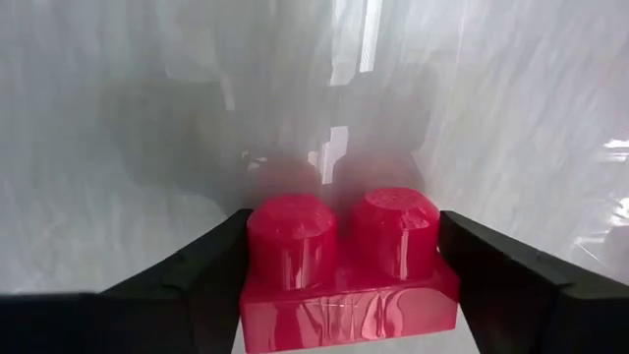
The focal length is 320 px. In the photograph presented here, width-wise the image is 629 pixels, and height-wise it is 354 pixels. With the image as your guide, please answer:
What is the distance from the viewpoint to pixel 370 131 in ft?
0.338

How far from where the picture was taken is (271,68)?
0.090 metres

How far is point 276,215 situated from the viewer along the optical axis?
0.279 ft

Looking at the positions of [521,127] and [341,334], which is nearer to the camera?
[341,334]

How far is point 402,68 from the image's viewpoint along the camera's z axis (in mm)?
95

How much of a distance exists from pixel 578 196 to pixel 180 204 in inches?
6.11

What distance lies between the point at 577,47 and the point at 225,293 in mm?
129

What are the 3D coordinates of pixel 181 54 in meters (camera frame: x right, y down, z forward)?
(-0.036, -0.033, 0.085)

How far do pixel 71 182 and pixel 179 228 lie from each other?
35 mm

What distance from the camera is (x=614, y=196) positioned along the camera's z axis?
132mm

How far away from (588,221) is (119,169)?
185 millimetres

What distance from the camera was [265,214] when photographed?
0.087 meters

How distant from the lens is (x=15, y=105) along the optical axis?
85 millimetres

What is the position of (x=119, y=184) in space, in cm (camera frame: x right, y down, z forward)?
(-6.1, 0.2, 9.9)

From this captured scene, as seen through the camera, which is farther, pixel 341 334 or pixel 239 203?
pixel 239 203

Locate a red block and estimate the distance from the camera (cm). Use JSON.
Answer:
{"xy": [346, 265], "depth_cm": 9.0}

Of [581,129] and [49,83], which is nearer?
[49,83]

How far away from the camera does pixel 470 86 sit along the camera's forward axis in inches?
3.97
